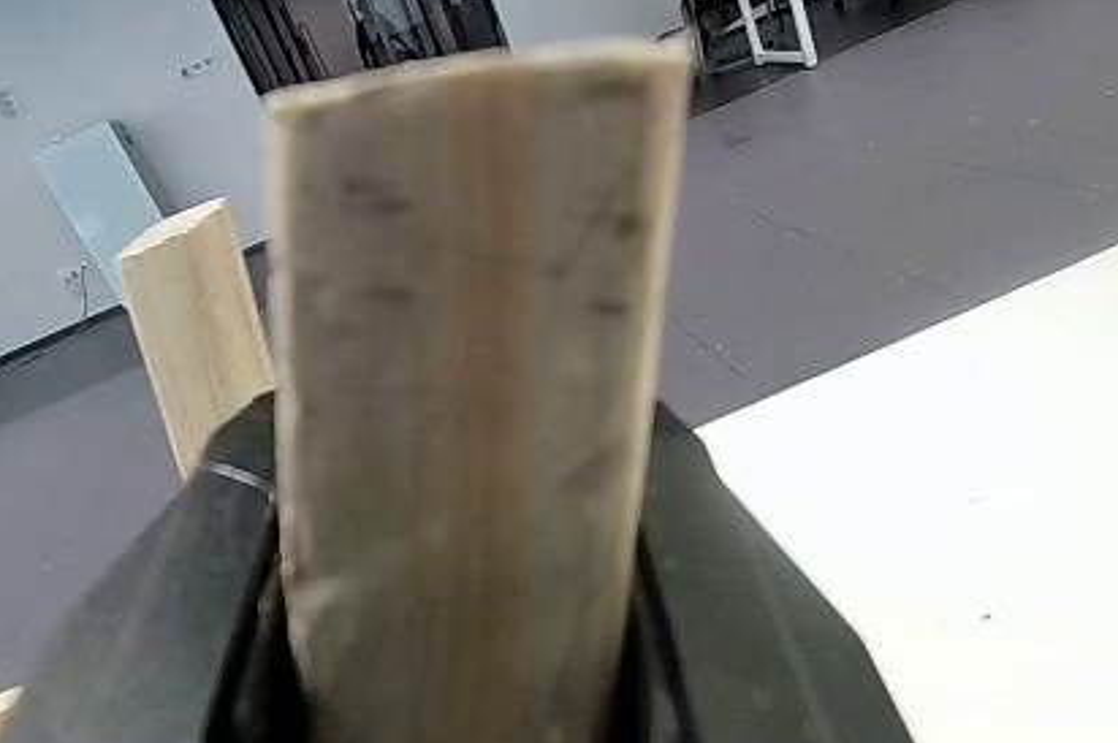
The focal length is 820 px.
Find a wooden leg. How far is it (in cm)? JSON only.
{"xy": [473, 204], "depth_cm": 5.5}
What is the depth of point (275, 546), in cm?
6.3
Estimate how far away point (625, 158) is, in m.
0.054
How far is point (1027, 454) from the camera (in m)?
0.334
